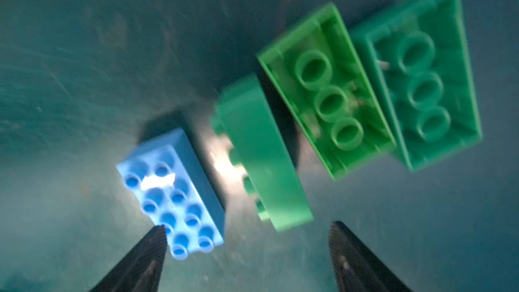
Q1. To put the light blue lego at pixel x=161, y=173 at the image centre by turning the camera, should the camera turn right or left?
A1. Left.

Q2. Is the bright green plastic brick at pixel x=411, y=43 the wrong answer to 'which is more to the left in this image, the bright green plastic brick at pixel x=411, y=43 or the light blue lego at pixel x=161, y=173?'
A2. Yes.

